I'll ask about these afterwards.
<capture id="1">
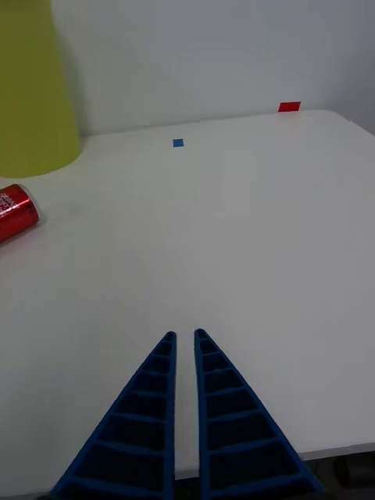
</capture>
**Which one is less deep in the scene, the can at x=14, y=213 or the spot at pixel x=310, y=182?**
the can at x=14, y=213

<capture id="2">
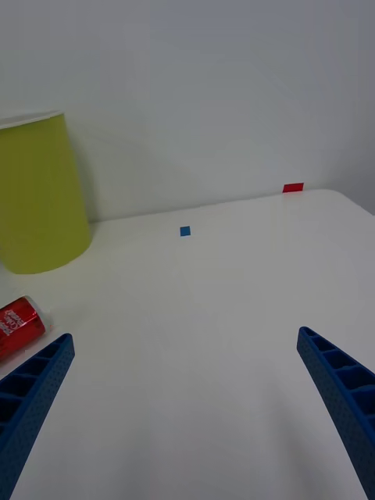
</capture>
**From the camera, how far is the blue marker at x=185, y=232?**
57.1 cm

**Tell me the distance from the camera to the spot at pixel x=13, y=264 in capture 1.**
33.0 cm

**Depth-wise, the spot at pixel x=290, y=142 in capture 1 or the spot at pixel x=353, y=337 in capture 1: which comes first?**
the spot at pixel x=353, y=337 in capture 1

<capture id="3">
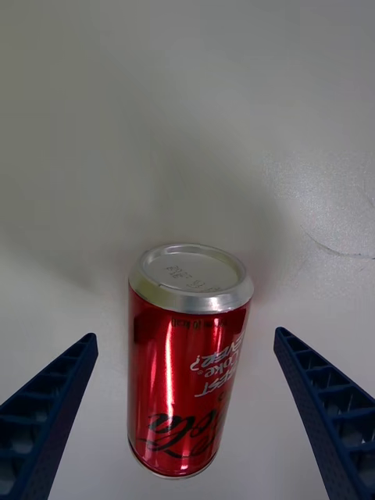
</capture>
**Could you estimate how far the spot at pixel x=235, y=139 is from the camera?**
12.8 cm

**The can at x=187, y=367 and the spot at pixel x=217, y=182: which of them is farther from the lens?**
the spot at pixel x=217, y=182

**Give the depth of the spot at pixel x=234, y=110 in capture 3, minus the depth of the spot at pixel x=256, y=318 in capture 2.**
-23.9 cm

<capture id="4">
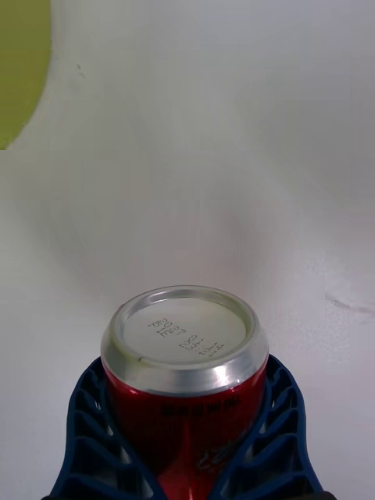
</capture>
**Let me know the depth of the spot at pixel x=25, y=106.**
16.4 cm

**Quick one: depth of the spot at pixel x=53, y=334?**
19.8 cm

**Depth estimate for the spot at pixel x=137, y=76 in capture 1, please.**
58.0 cm

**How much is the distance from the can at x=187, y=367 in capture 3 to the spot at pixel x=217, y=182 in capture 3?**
7.8 cm

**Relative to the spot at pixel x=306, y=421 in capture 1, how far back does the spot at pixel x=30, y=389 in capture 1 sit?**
3.1 cm

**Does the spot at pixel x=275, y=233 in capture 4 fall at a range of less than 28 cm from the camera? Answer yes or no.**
yes

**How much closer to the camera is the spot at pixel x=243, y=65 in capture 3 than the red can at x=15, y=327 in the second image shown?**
22.7 cm

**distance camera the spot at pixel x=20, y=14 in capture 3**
11.8 cm

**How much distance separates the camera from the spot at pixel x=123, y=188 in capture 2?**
63.2 cm

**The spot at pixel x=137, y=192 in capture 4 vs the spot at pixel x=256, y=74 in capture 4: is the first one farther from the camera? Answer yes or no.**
yes

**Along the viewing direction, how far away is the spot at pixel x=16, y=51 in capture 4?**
14.2 cm

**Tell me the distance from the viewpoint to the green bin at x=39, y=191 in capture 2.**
44.7 cm

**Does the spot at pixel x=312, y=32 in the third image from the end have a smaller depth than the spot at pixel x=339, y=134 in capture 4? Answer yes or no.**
no

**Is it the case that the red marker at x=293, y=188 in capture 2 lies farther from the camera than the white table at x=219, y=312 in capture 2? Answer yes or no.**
yes

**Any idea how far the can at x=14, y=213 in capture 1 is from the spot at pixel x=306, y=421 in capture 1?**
34.7 cm

